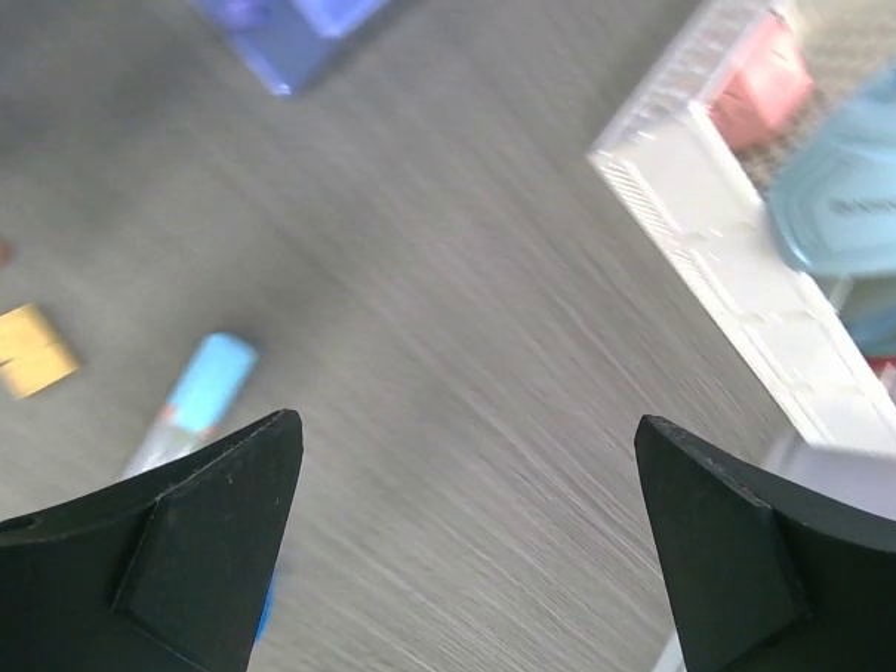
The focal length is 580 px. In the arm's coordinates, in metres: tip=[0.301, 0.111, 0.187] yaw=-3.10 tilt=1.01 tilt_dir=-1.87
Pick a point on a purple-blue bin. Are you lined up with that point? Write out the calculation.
Purple-blue bin: at (285, 37)
Where the gripper would land if lowered straight down: (313, 401)
Gap right in the image: about -0.028 m
Gap up in the image: about 0.159 m
Image right, in the arm's axes = (cos(yaw), sin(yaw)) = (cos(-3.10), sin(-3.10)) = (-0.999, -0.042)
Image up, in the arm's axes = (-sin(yaw), cos(yaw)) = (0.042, -0.999)
Move = gap right * image right + gap up * image up = -0.028 * (-0.999, -0.042) + 0.159 * (0.042, -0.999) = (0.035, -0.158) m
Target = tip + move = (0.301, 0.111) + (0.035, -0.158) = (0.336, -0.047) m
Length of the move = sqrt(0.035^2 + (-0.158)^2) = 0.162 m
Lined up (within 0.02 m)? 0.162 >= 0.02, so no
